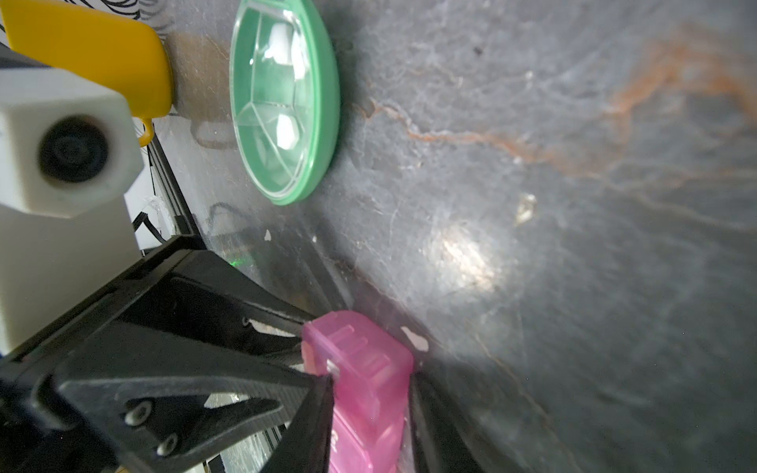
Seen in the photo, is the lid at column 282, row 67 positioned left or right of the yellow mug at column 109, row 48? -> Right.
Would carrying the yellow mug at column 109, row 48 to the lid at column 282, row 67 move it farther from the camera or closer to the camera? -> Closer.
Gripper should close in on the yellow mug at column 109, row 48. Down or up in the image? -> Up.
